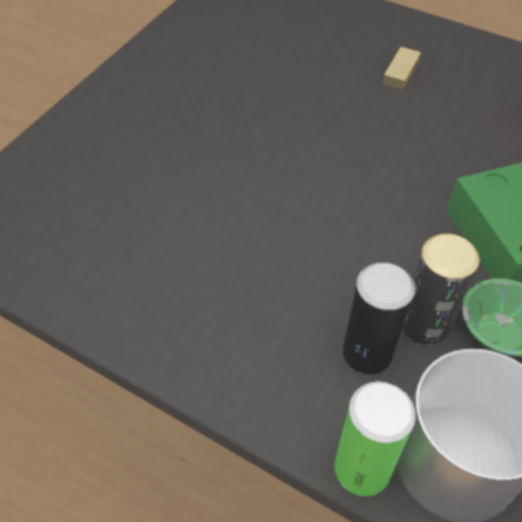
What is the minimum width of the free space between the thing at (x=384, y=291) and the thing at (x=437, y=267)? approximately 2.3 cm
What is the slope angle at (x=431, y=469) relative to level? approximately 90°
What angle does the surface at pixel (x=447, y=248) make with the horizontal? approximately 0°
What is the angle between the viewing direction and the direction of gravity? approximately 37°
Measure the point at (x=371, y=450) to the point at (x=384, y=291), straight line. approximately 14.6 cm
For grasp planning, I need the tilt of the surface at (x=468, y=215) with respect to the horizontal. approximately 90°
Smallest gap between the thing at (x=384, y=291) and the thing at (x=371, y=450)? approximately 7.5 cm
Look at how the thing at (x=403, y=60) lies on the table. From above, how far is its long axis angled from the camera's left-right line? approximately 64°
